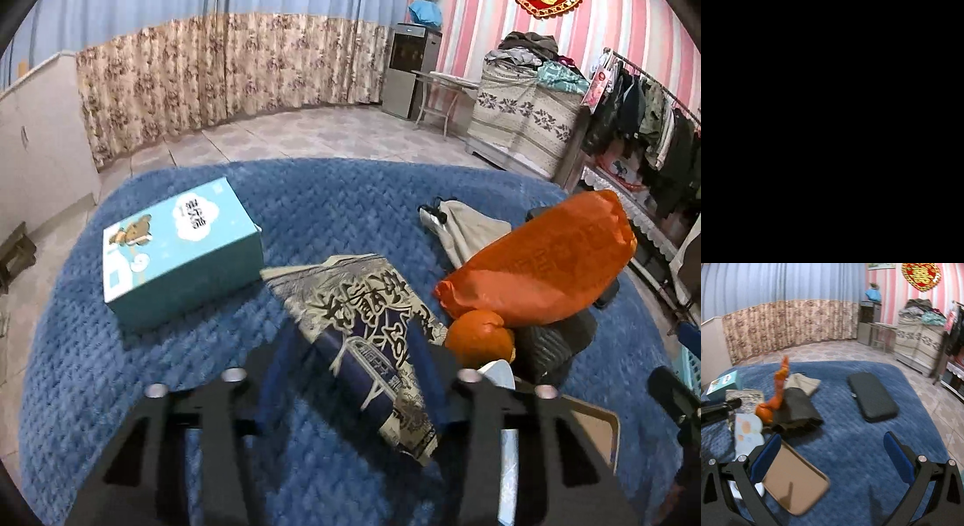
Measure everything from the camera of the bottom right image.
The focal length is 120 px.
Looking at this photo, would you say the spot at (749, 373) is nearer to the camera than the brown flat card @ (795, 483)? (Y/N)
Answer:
N
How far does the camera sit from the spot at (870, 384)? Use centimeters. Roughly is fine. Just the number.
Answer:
29
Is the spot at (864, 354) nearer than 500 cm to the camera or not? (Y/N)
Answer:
Y
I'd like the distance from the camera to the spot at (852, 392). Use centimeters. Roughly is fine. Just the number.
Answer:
29
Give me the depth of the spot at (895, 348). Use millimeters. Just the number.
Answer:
1825
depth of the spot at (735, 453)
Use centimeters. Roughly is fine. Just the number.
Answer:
15
